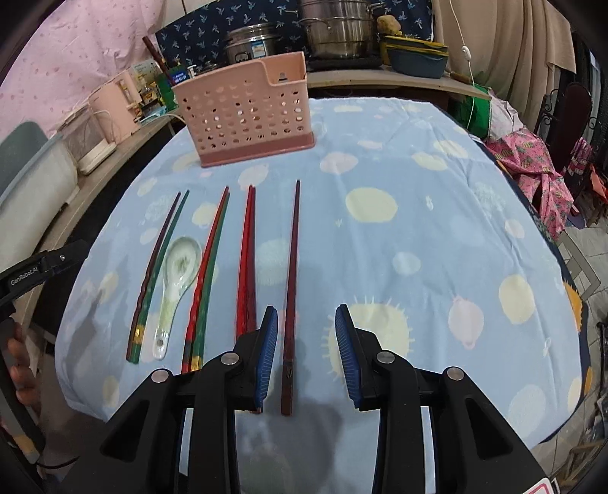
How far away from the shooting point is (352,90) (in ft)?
1.926

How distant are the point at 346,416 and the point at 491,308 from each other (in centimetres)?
14.3

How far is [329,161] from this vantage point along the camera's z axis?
0.284 meters

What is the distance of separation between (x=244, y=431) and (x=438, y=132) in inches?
18.73

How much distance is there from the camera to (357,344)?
8.6 cm

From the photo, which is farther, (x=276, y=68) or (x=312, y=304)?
(x=276, y=68)

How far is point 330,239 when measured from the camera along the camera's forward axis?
0.212 meters

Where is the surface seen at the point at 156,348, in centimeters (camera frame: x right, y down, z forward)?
(-13.3, 8.3, 16.8)

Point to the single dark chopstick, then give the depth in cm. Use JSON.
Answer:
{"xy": [292, 274], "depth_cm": 19.6}

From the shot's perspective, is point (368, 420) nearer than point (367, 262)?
Yes

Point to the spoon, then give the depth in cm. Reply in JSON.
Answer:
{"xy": [177, 277], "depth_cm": 20.4}

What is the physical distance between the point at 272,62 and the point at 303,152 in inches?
6.05

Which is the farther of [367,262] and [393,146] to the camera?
[393,146]

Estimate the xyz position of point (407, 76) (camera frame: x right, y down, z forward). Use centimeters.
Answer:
(33.4, -58.7, 55.5)

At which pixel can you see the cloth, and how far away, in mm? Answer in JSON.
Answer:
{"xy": [418, 171], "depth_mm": 253}

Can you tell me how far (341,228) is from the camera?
217 millimetres

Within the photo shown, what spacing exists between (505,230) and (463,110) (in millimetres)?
794

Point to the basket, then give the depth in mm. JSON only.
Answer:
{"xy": [249, 114], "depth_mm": 271}

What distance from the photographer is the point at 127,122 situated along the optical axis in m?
0.536

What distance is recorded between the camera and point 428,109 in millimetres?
406

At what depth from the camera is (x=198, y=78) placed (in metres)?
0.216
